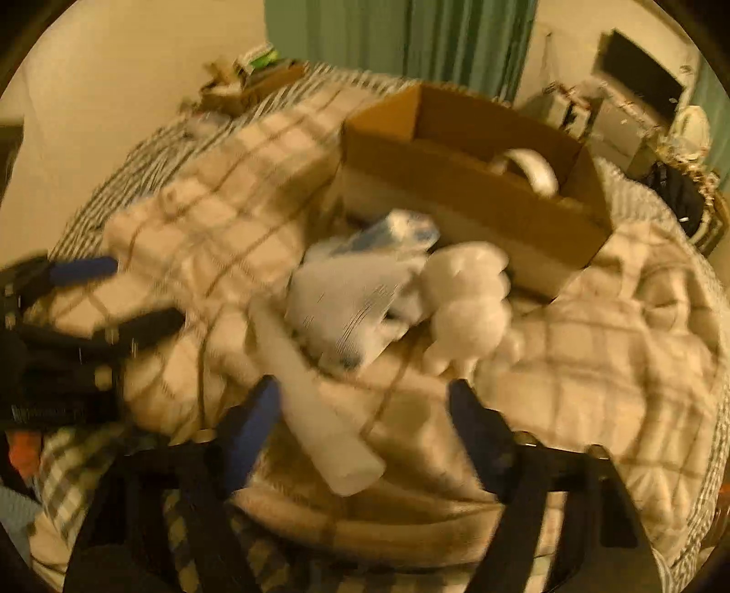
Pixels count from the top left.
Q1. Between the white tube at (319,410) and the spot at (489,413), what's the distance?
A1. Measured point to point, the white tube at (319,410) and the spot at (489,413) are 77 mm apart.

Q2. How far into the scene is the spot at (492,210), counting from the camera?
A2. The distance between the lens and the spot at (492,210) is 174 mm.

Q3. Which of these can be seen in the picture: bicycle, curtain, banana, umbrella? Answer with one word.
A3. Curtain

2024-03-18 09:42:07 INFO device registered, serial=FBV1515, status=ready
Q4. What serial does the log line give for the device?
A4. FBV1515

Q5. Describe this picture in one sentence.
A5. A robot gripper with blue-padded fingers is over a bed with a plaid blanket, where a white tube, a white stuffed toy, a grey cloth item and an open cardboard box are lying.

